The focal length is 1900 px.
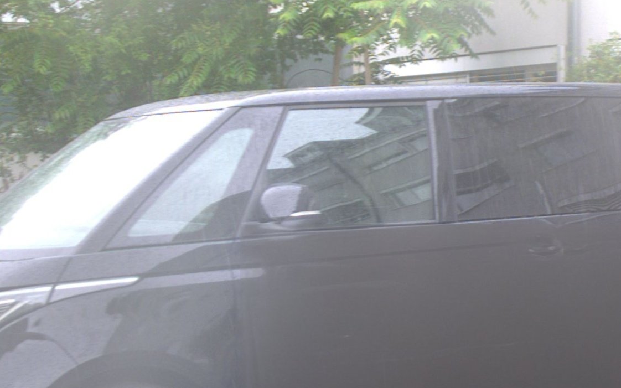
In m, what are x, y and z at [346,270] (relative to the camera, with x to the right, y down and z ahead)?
(0.14, 0.30, 7.51)

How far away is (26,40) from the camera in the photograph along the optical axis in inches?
805

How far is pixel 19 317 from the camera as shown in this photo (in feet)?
22.9

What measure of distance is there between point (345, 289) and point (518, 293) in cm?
79

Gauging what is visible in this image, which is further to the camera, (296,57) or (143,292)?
(296,57)

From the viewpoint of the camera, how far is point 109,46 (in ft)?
68.4

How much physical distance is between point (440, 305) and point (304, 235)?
2.24 feet

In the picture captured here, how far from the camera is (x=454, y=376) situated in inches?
296

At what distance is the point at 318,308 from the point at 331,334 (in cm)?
12

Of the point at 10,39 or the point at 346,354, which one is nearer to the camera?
the point at 346,354

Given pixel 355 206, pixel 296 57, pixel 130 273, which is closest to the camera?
pixel 130 273

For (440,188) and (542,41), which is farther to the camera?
(542,41)

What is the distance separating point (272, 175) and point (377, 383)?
3.01 ft

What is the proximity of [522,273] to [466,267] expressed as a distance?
239 millimetres

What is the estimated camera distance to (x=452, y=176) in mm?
7795

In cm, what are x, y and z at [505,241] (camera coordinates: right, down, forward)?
(80, 20, 782)

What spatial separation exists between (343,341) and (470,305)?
657 millimetres

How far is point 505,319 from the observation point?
7.77m

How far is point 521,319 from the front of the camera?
7858mm

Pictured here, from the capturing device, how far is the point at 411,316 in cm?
755

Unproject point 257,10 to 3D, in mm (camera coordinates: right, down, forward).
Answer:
(-553, -1918, 19976)

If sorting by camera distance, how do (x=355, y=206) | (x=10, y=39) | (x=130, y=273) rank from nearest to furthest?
(x=130, y=273), (x=355, y=206), (x=10, y=39)

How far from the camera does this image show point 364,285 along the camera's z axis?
751 cm
